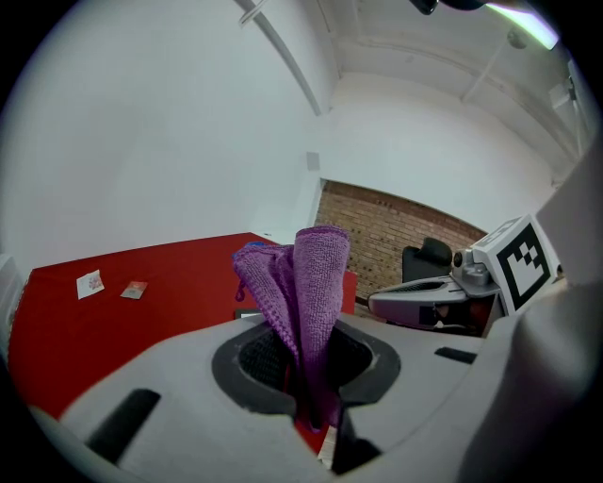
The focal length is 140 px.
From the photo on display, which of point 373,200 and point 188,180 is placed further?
point 373,200

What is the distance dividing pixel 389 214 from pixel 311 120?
1.387m

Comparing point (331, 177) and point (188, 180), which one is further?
point (331, 177)

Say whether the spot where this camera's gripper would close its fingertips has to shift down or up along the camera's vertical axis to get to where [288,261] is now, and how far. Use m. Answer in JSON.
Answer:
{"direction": "up", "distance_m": 0.038}

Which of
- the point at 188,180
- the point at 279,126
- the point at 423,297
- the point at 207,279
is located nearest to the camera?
the point at 423,297

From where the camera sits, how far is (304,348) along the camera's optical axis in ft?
0.238

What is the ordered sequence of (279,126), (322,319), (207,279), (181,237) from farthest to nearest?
1. (279,126)
2. (181,237)
3. (207,279)
4. (322,319)

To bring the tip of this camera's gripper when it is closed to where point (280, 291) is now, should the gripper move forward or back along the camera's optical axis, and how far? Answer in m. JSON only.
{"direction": "back", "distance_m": 0.024}

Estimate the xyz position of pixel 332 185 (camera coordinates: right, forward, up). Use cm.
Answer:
(38.4, 175.2, 69.7)

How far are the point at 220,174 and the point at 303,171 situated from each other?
980 millimetres

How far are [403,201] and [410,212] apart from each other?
0.157m

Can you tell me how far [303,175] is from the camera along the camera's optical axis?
1.467 m

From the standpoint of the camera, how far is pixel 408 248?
3.151 feet

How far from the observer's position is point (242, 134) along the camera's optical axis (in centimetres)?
67.4

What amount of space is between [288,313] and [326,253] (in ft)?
0.144

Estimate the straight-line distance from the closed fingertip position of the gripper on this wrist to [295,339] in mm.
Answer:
37

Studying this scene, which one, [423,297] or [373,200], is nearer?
[423,297]

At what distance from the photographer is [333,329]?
0.076m

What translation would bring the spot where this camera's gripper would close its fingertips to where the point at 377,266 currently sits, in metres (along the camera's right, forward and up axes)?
(0.943, 1.558, -0.294)

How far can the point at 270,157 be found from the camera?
3.112 feet

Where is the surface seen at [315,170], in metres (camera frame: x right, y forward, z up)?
(0.149, 1.562, 0.807)

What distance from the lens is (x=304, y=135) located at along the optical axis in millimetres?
1233

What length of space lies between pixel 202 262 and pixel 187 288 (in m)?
0.164

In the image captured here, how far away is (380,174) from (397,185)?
22.2 centimetres

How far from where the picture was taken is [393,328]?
0.206 feet

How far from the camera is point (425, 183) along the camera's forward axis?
1.221 m

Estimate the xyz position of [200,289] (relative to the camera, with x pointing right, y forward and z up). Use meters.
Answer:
(-0.300, 0.353, -0.147)
